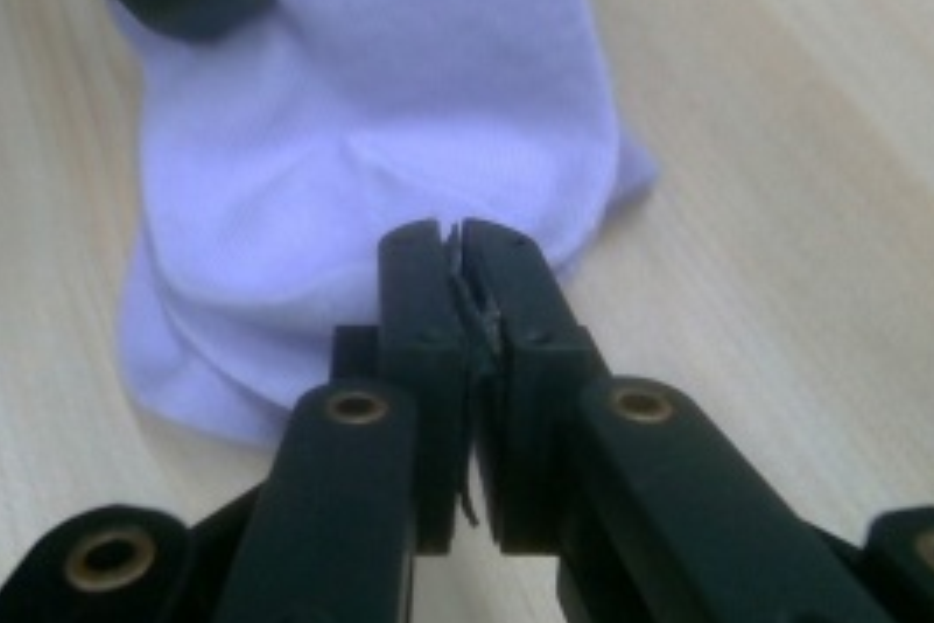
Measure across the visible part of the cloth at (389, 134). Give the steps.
Physical size ≈ 7.0 cm
Endpoints: (143, 223), (601, 59)
Size in the image = √((601 - 143)² + (223 - 59)²) = 486 px
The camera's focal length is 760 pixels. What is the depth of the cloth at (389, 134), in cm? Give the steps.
Distance from the camera = focal length × physical size / size in the image = 760 × 7.0 / 486 = 10.9 cm
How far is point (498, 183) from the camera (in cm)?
10.9
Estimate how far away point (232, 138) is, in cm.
11.6
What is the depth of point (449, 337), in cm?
7.1
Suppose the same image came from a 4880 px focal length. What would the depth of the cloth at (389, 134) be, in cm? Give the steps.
Distance from the camera = focal length × physical size / size in the image = 4880 × 7.0 / 486 = 70.3 cm
